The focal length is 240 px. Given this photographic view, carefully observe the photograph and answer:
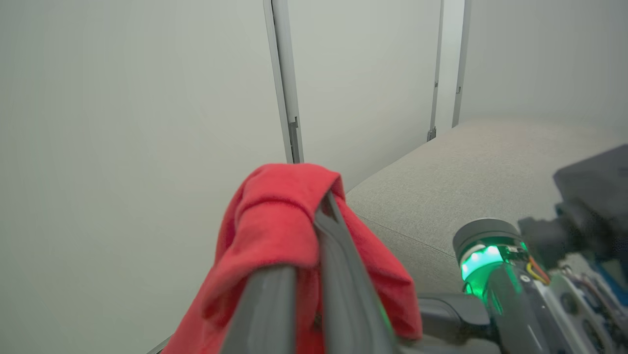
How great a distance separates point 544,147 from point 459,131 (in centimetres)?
25.0

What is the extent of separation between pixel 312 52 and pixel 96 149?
1.952 feet

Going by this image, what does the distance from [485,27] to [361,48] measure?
2.599 feet

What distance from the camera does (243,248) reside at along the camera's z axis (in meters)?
0.071

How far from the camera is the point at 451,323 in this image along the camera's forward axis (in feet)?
0.357

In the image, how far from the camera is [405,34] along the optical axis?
1.108 meters

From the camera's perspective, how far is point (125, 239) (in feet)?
1.580

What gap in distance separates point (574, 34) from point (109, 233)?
5.592 feet

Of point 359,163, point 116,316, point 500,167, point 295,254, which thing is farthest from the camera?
point 359,163

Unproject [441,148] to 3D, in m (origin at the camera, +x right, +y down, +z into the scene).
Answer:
(0.394, -0.063, 0.742)

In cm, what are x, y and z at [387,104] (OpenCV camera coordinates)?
(34.2, -30.3, 112.7)

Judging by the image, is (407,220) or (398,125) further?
(398,125)

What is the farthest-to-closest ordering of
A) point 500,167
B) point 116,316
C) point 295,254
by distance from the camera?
point 500,167, point 116,316, point 295,254

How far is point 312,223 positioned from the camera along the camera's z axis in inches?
3.10

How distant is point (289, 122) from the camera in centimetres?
74.1

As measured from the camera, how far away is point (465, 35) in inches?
49.78

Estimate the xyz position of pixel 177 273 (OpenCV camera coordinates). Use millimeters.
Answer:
(-331, 253, 575)

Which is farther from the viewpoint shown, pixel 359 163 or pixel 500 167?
pixel 359 163

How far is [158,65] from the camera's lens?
0.462 metres

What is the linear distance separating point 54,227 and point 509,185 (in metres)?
0.881

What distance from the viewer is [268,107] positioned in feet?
2.189

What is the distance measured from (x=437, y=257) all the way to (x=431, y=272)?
1.08 inches

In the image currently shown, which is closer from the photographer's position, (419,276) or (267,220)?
(267,220)
